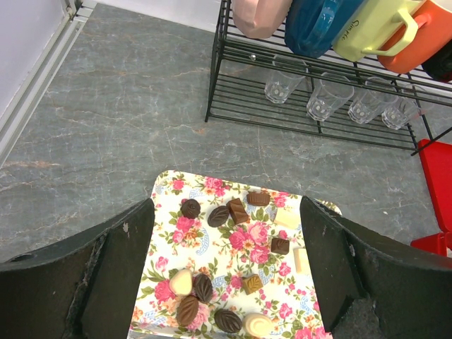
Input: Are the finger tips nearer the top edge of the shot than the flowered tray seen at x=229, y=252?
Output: Yes.
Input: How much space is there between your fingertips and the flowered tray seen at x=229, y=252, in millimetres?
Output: 257 millimetres.
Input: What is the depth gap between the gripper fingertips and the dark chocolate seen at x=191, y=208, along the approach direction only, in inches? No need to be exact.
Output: 5 inches.
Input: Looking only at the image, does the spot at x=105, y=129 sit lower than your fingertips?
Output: No.
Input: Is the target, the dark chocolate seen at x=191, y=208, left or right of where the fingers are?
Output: Left.
